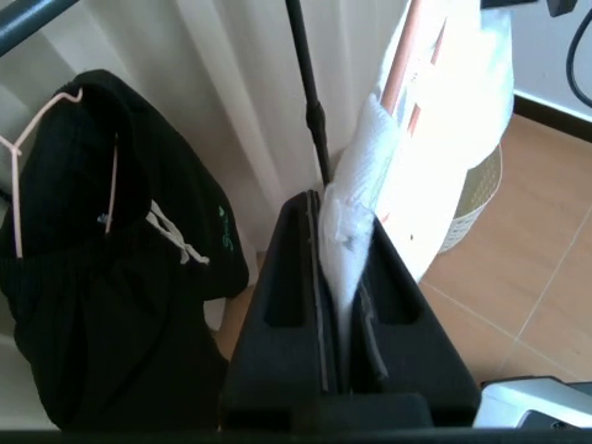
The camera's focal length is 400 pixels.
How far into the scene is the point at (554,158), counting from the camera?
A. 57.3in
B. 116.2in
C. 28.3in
A.
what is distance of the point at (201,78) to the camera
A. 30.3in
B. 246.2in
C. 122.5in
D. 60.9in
A.
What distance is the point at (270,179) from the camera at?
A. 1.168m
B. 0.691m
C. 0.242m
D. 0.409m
A.
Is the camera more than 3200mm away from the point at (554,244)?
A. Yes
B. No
B.
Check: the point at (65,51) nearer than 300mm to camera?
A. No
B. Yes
A.
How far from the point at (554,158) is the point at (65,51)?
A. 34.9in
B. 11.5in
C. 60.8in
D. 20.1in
C.
